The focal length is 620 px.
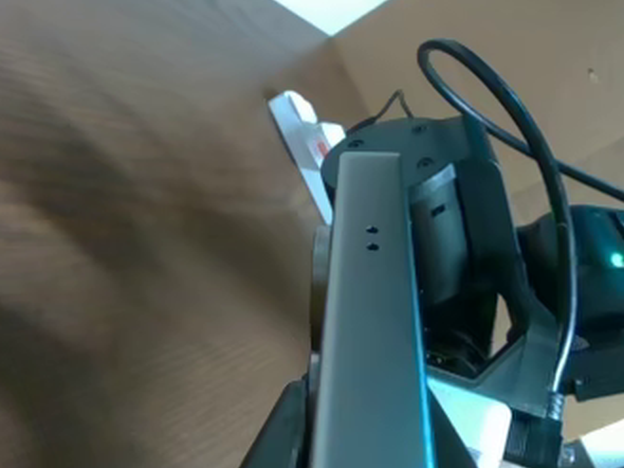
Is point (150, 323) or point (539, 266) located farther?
point (150, 323)

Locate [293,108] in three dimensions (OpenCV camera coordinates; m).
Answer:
(-0.020, -0.139, 0.684)

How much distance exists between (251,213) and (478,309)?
326 millimetres

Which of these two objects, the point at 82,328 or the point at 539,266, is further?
the point at 82,328

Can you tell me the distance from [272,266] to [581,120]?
2.041ft

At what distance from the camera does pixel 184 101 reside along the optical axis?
0.536 m

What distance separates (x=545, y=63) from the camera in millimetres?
932

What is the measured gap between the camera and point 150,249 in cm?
41.0

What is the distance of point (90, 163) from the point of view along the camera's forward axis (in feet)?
1.301

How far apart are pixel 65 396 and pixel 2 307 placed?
50mm

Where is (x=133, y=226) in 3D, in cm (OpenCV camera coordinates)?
(-11.1, -0.5, 40.5)

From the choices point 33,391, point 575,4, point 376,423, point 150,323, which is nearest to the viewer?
point 376,423

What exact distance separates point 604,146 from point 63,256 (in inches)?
32.15

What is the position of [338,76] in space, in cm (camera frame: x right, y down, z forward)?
(4.6, -26.3, 101.8)

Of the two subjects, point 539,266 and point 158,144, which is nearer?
point 539,266

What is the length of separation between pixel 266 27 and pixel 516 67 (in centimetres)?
41.0

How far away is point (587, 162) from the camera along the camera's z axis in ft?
2.989

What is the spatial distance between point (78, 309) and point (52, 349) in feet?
0.096

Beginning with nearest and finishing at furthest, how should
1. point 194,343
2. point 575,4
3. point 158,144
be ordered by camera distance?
1. point 194,343
2. point 158,144
3. point 575,4

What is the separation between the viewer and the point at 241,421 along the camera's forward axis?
0.407 meters

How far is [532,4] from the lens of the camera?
93.7 cm

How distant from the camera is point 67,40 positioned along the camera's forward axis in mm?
433

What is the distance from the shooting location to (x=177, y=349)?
0.388 meters
